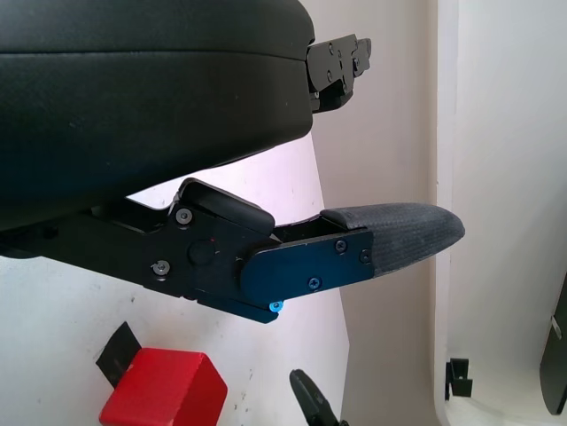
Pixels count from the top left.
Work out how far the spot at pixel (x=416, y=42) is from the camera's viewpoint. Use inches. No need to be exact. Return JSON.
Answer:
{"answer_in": 19}
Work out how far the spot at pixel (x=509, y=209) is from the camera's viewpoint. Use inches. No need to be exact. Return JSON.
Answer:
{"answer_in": 22}
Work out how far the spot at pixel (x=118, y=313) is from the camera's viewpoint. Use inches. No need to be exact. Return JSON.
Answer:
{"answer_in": 7}
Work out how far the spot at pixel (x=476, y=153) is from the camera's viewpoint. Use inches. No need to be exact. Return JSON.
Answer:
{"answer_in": 21}
